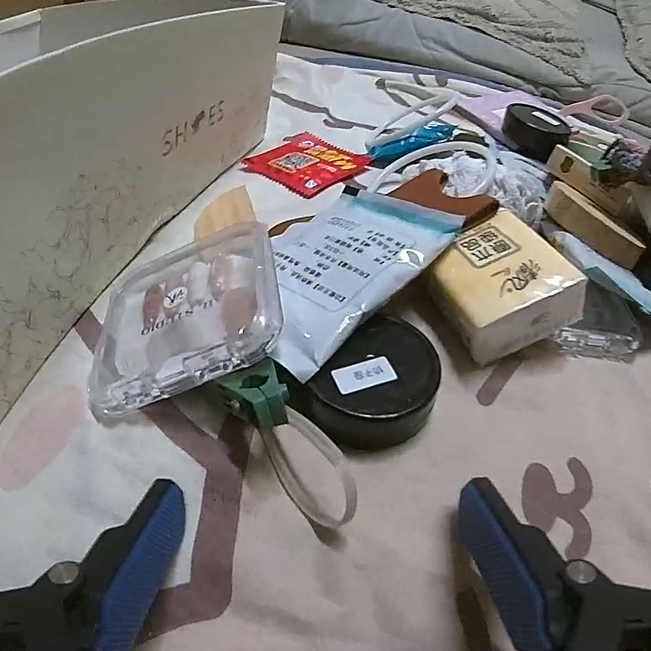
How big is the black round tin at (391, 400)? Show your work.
Actual span ≈ 4.0 cm
Endpoints: (338, 349), (420, 429)
Apparent span = √((420 − 338)² + (429 − 349)²) = 115 px
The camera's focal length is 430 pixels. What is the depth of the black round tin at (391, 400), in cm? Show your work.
Distance from the camera = focal length × actual span / apparent span = 430 × 4.0 / 115 = 15.0 cm
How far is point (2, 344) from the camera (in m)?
0.129
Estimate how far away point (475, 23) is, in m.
0.517
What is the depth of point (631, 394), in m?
0.159
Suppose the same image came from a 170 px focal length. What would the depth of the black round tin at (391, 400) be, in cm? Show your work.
Distance from the camera = focal length × actual span / apparent span = 170 × 4.0 / 115 = 5.9 cm
